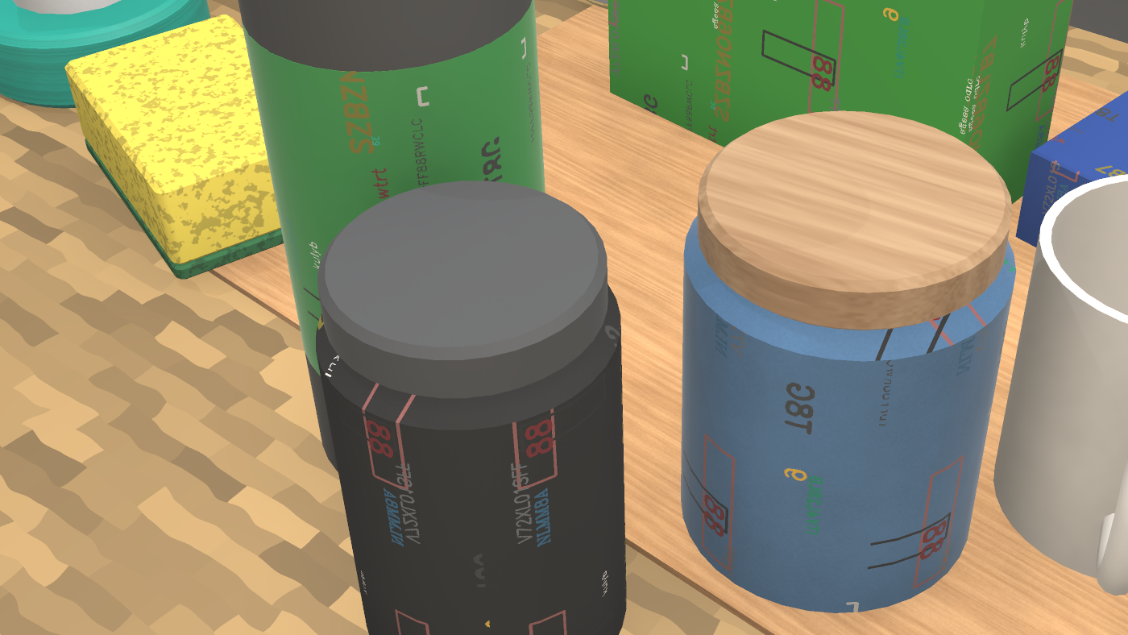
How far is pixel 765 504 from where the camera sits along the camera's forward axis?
1.342ft

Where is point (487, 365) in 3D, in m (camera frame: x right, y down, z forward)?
(-0.017, 0.010, 0.340)

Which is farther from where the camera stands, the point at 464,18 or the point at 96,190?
the point at 96,190

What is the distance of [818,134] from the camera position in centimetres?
40.8

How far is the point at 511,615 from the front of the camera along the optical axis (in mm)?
388

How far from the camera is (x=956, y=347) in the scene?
374 mm

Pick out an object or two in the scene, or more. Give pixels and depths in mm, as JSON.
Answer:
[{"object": "jar", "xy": [840, 356], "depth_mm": 370}]

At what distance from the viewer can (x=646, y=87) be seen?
63.2 centimetres

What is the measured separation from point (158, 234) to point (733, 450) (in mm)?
255

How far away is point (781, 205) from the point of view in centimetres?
38.5

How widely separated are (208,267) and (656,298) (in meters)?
0.162

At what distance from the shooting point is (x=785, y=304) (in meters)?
0.370

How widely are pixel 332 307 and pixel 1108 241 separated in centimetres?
22.9

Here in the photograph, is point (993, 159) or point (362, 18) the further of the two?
point (993, 159)

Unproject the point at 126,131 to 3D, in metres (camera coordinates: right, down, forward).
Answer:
(-0.159, -0.067, 0.567)

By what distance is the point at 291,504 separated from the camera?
0.479 meters

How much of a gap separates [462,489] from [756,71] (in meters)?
0.275

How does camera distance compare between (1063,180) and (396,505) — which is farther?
(1063,180)
